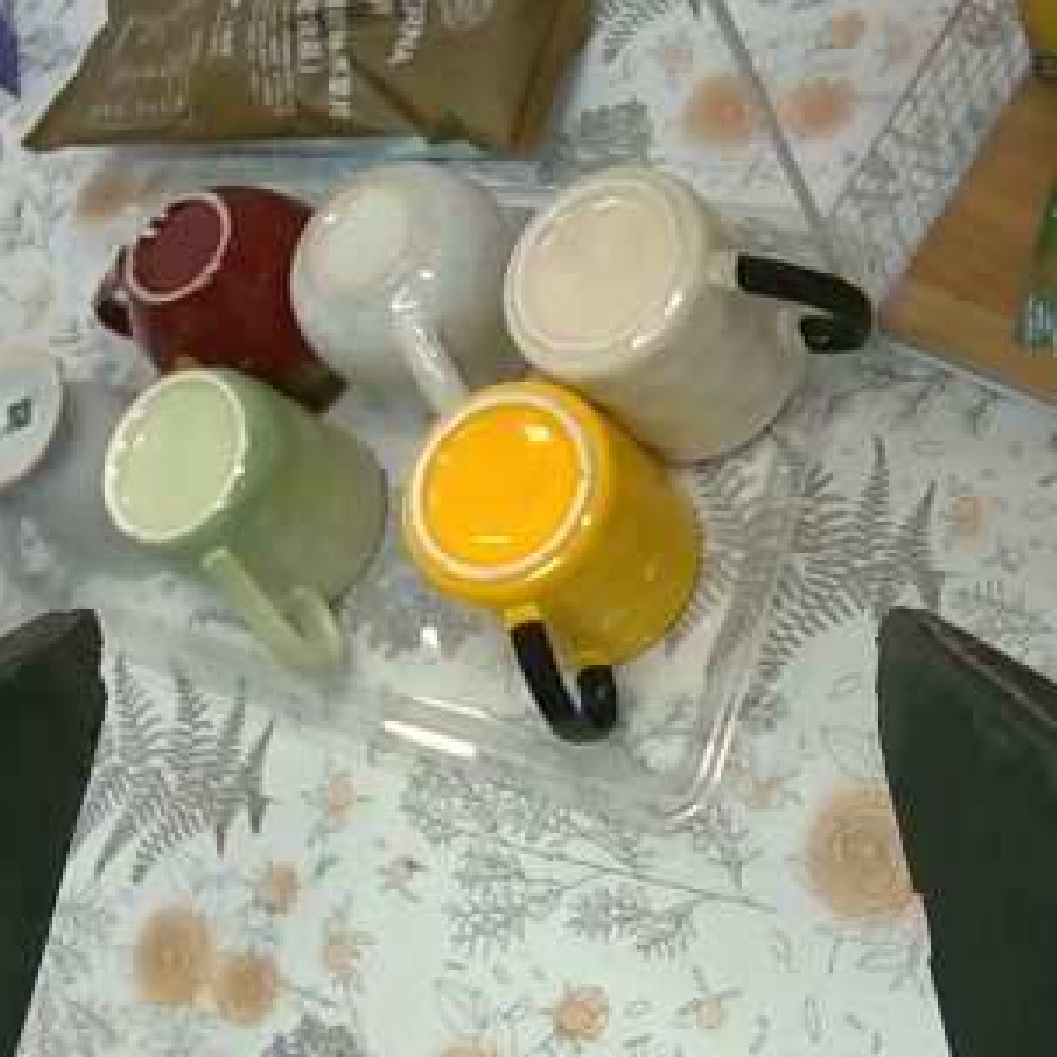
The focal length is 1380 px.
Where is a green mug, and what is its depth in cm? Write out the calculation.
Location: (243, 491)
Edges: (138, 403), (352, 578)
Size in the image = sqrt((352 - 138)^2 + (578 - 403)^2) = 276 px
Real size ≈ 11.4 cm
Depth = focal length * real size / size in the image = 1380 * 11.4 / 276 = 57.0 cm
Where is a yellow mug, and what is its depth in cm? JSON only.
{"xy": [547, 519], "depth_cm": 46.0}
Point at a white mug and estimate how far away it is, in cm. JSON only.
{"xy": [642, 309], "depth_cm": 46.7}
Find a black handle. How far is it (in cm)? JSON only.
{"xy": [834, 327], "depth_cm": 49.5}
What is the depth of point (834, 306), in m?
0.473
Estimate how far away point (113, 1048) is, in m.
0.561
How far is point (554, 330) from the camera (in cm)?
48.3
